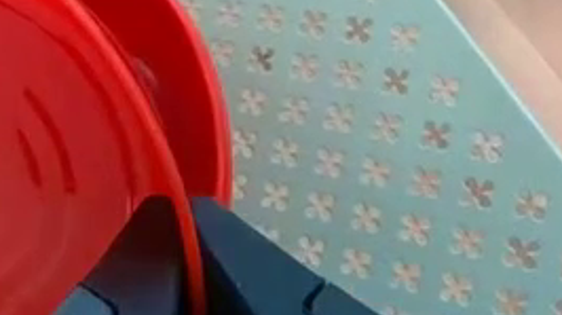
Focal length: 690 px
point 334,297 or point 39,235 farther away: point 39,235
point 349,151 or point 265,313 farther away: point 349,151
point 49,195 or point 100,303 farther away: point 49,195
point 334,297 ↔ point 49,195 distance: 7.1 cm
